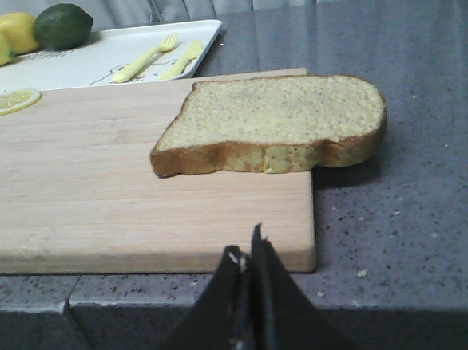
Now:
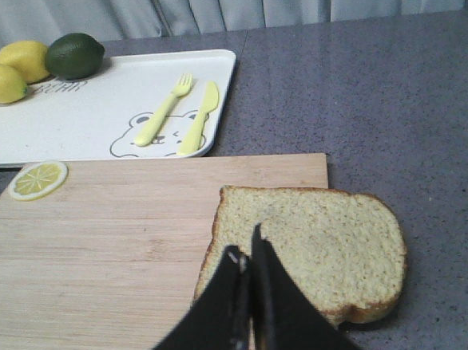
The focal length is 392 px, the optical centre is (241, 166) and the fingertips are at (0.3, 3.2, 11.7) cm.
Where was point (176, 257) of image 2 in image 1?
[143, 140]
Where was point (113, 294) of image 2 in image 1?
[69, 167]
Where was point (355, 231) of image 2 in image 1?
[332, 96]
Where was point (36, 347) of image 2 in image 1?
out of view
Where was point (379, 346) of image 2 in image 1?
[358, 196]
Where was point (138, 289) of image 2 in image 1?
[97, 162]
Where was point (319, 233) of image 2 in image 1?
[293, 100]
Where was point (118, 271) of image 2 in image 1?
[78, 152]
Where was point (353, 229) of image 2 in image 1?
[329, 95]
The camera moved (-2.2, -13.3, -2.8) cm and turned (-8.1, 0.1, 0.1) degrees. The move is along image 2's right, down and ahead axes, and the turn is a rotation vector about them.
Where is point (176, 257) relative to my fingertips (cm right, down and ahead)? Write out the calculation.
Match in image 1: (143, 140)
Lens distortion: small
Without the rotation = (143, 140) rotated by (8.1, -0.1, -0.1) degrees = (140, 84)
Parallax in y = 84 - 257 = -173 px
Pixels from centre = 84 - 166 = -82 px
Depth = (focal length * move down - pixels from centre * move ahead) / parallax = (392 * (-13.3) - (-82) * (-2.8)) / (-173) = (-5213.6 - 229.6) / (-173) = -5443.2 / (-173) = 31.5 cm
Right of the camera = (x - centre x) * depth / focal length = (176 - 241) * 31.5 / 392 = -5.2 cm
Down from the camera = (y - centre y) * depth / focal length = (257 - 166) * 31.5 / 392 = 7.3 cm
Offset = (right, down, depth) - fingertips = (-5.2, 7.3, 31.5) - (0.3, 3.2, 11.7) = (-5.5, 4.1, 19.8) cm
Between the fingers? no
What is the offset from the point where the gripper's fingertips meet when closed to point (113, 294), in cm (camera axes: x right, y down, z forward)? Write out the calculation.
Match in image 1: (69, 167)
Lens distortion: small
Without the rotation = (69, 167) rotated by (8.1, -0.1, -0.1) degrees = (66, 112)
Parallax in y = 112 - 294 = -182 px
Pixels from centre = 112 - 166 = -54 px
Depth = (focal length * move down - pixels from centre * move ahead) / parallax = (392 * (-13.3) - (-54) * (-2.8)) / (-182) = (-5213.6 - 151.2) / (-182) = -5364.8 / (-182) = 29.5 cm
Right of the camera = (x - centre x) * depth / focal length = (113 - 241) * 29.5 / 392 = -9.6 cm
Down from the camera = (y - centre y) * depth / focal length = (294 - 166) * 29.5 / 392 = 9.6 cm
Offset = (right, down, depth) - fingertips = (-9.6, 9.6, 29.5) - (0.3, 3.2, 11.7) = (-9.9, 6.4, 17.8) cm
Between the fingers? no
